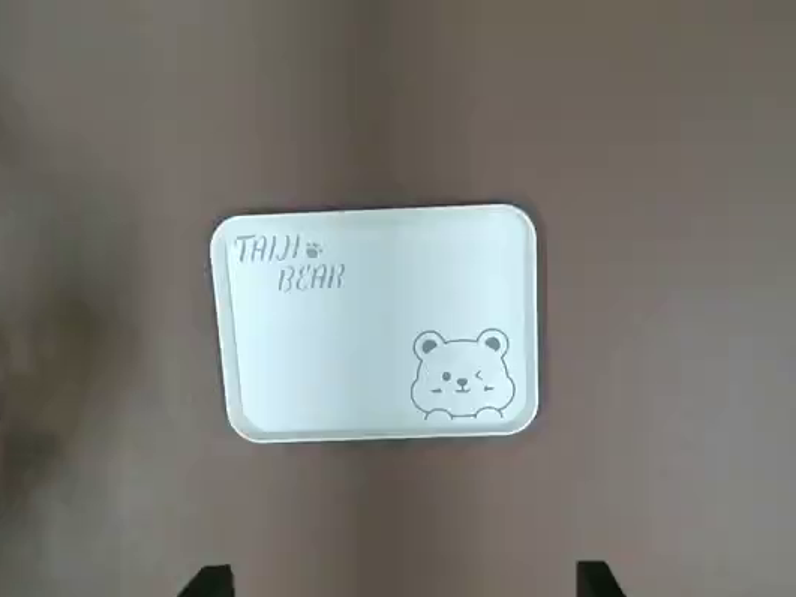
With respect to the gripper, is the tray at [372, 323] located on the left or on the right?
left
Measured only along the gripper's pointing direction, how far away from the fingertips is the tray?
16.4 inches
up/down in my cam frame to face the tray
up
